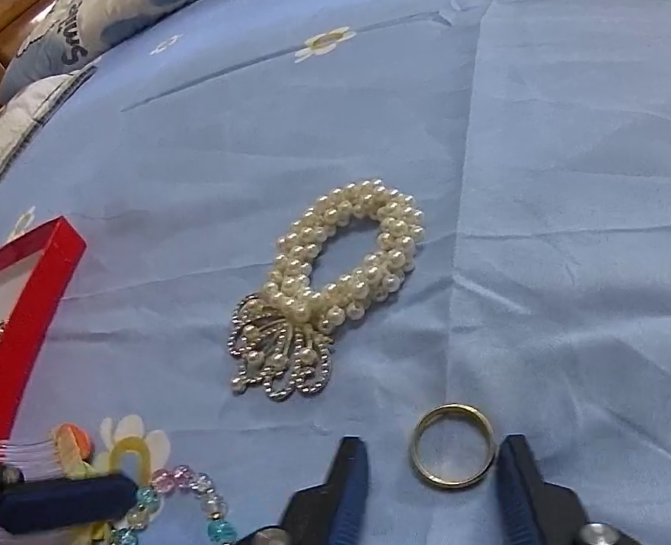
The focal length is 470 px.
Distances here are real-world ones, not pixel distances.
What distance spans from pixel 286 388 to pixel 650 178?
0.482ft

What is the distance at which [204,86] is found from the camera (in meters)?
0.362

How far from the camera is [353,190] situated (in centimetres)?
17.9

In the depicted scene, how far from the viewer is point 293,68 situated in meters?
0.309

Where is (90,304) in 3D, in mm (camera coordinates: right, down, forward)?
(-136, 13, 233)

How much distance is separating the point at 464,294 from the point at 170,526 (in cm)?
12.1

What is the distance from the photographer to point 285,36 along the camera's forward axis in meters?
0.365

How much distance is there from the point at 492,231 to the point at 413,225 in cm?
2.7

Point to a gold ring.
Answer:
[451, 444]

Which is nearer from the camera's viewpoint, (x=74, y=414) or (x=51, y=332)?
(x=74, y=414)

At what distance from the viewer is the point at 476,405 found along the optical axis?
0.118m

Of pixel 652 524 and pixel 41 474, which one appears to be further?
pixel 41 474

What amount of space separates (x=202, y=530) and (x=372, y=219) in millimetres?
123

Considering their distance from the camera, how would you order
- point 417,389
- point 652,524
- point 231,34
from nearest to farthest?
point 652,524 < point 417,389 < point 231,34

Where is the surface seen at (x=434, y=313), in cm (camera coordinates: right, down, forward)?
(3.0, 1.3, 14.1)

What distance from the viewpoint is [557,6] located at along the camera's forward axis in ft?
0.812

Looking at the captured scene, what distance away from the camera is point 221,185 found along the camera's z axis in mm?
243

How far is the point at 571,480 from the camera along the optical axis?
0.095m
